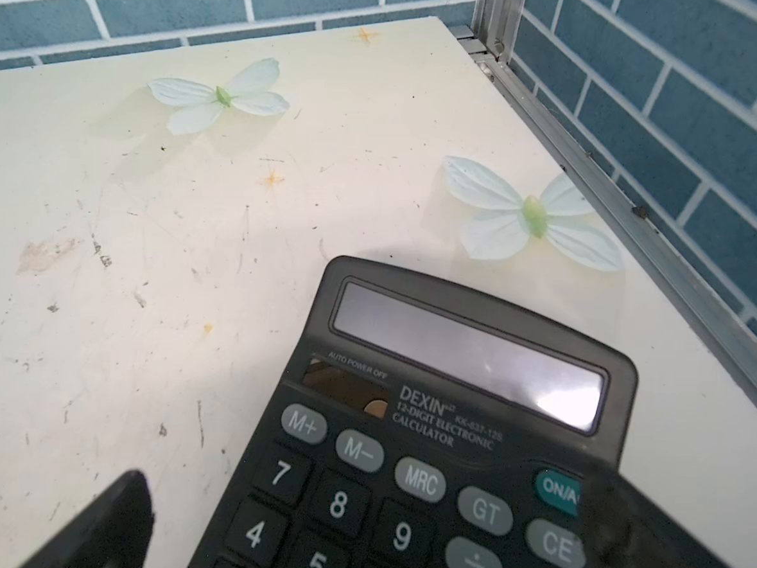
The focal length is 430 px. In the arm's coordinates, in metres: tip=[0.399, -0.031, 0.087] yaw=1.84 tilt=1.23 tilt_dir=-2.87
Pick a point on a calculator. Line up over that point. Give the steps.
Calculator: at (443, 416)
Spot straight below the gripper: (358, 545)
Gap right in the image ~ 0.031 m
Gap up in the image ~ 0.035 m
Image right, in the arm's axes = (cos(yaw), sin(yaw)) = (cos(1.84), sin(1.84)) = (-0.266, 0.964)
Image up, in the arm's axes = (-sin(yaw), cos(yaw)) = (-0.964, -0.266)
Move = gap right * image right + gap up * image up = 0.031 * (-0.266, 0.964) + 0.035 * (-0.964, -0.266) = (-0.042, 0.021) m
Goal = tip + move = (0.399, -0.031) + (-0.042, 0.021) = (0.357, -0.010) m
Distance to move = sqrt((-0.042)**2 + 0.021**2) = 0.047 m
Lined up before moving (within 0.02 m)? 0.047 >= 0.02, so no
